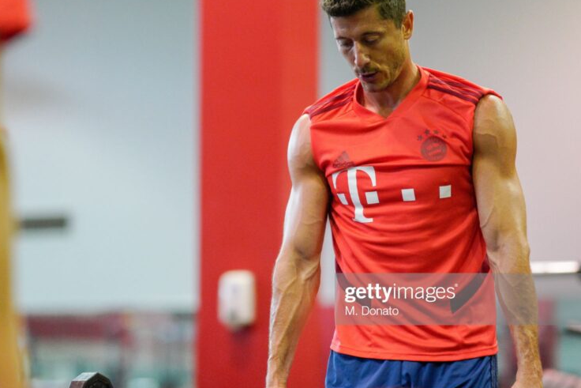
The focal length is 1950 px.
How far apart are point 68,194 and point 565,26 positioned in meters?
13.2

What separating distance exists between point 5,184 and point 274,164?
211 inches

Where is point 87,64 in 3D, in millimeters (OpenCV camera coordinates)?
(-1759, -1121, 16901)

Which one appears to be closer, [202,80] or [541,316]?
[202,80]

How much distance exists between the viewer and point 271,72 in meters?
6.79

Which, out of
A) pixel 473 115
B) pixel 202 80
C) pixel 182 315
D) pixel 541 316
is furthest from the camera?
pixel 182 315

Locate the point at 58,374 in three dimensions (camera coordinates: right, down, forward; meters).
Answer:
(-2.06, 1.60, 17.33)

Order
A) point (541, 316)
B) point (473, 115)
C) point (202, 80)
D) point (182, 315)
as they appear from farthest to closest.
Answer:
point (182, 315) > point (541, 316) > point (202, 80) > point (473, 115)

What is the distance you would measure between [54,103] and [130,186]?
119 centimetres

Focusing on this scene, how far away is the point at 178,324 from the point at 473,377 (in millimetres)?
11895

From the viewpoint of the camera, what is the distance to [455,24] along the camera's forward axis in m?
4.91

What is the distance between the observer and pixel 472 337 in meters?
4.65

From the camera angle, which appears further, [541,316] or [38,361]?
[38,361]

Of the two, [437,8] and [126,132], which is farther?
[126,132]

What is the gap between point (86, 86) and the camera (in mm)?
17056

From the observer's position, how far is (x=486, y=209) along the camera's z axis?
4548 mm

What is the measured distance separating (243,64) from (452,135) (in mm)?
2313

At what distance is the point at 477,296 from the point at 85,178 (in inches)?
521

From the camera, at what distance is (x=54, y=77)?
56.8 ft

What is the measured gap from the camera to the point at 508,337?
646cm

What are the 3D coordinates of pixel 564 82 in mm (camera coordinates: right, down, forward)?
(717, -291, 5126)

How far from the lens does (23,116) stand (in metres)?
18.0

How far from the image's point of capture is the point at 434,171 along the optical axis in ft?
14.9
